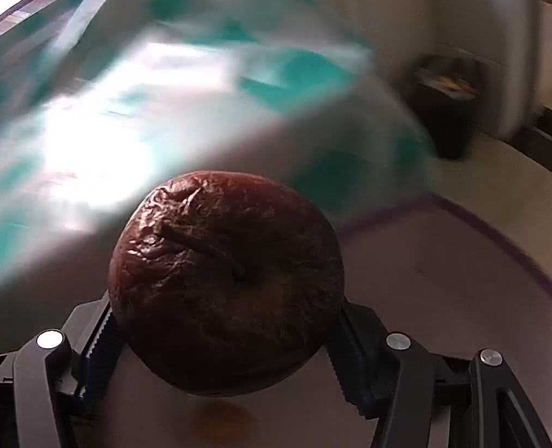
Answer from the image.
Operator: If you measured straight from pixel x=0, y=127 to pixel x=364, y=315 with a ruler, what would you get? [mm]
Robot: Somewhere around 585 mm.
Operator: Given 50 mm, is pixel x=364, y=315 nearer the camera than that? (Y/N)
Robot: N
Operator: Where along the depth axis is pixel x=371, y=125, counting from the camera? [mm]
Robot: About 186 mm.
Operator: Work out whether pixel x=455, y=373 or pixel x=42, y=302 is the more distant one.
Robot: Pixel x=42, y=302, I'd say.
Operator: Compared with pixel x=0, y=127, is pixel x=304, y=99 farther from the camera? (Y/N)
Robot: N
